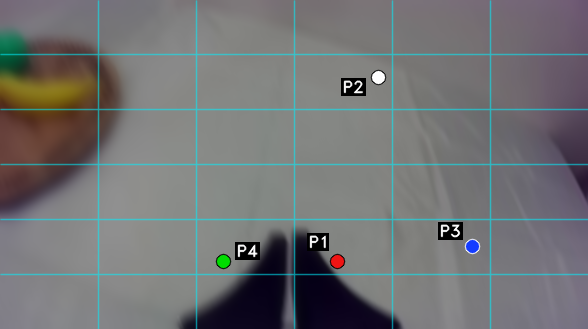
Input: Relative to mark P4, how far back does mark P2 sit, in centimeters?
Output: Around 29.0 cm deeper.
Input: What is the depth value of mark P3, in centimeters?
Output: That's 34.7 cm.
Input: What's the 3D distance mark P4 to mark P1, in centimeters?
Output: It's about 10.2 cm.
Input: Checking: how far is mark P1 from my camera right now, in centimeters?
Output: 29.9 cm.
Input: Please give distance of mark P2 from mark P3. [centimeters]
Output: Approximately 32.9 cm.
